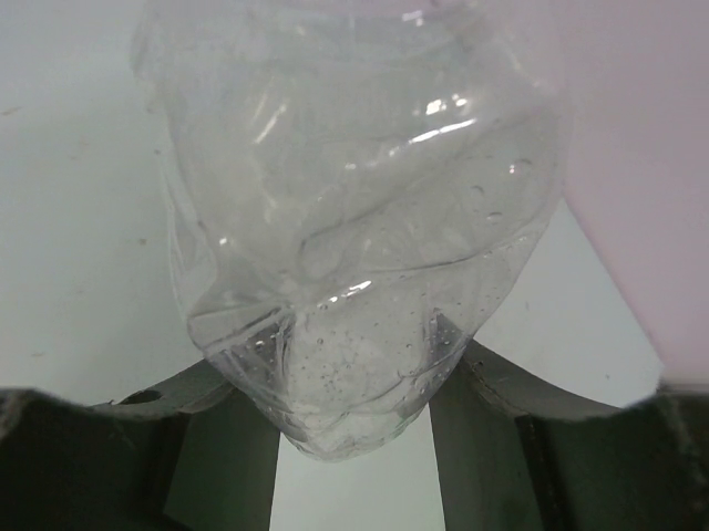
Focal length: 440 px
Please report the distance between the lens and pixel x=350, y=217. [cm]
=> about 36 centimeters
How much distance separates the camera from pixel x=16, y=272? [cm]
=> about 24 centimeters
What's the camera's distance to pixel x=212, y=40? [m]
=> about 0.34 meters
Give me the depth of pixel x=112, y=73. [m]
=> about 0.29 meters
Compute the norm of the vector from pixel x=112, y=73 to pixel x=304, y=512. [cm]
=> about 33 centimeters
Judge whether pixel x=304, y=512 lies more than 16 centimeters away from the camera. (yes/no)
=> yes
